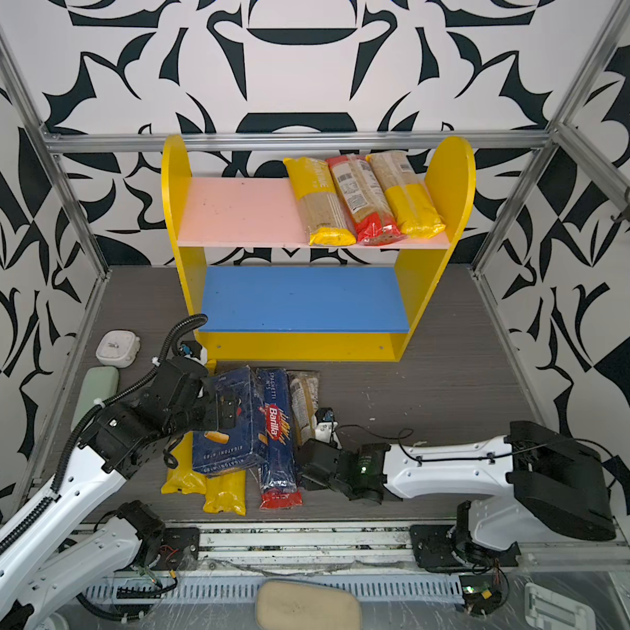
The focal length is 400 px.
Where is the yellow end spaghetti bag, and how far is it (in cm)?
(416, 210), 71.9 cm
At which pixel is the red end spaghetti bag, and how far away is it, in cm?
(365, 200), 72.9 cm
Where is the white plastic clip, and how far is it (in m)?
(545, 609), 0.677 m
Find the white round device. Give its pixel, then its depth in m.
(116, 348), 1.001 m
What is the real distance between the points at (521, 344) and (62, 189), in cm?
128.9
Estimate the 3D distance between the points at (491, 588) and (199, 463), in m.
0.58
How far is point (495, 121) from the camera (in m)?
0.94
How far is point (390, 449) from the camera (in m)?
0.59
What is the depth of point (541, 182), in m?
1.00
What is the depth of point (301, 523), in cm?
77.9
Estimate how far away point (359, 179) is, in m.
0.78
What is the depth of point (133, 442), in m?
0.48
